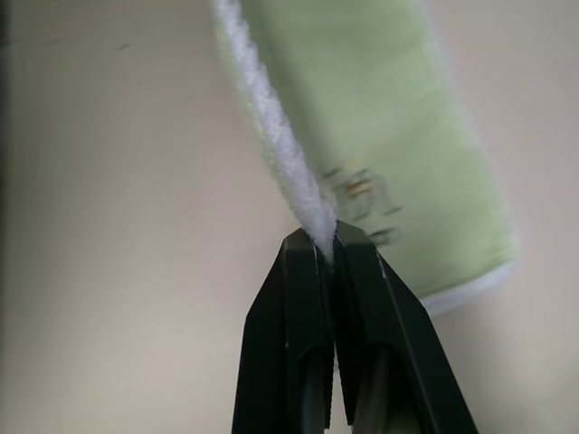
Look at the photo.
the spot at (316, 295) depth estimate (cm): 6.6
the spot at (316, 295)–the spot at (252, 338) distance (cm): 1.4
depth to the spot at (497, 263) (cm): 20.2
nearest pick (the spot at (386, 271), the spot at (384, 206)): spot at (386, 271)
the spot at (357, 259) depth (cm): 7.2
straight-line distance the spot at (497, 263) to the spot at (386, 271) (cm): 16.5
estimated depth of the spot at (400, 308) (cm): 6.5
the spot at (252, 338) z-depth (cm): 6.3
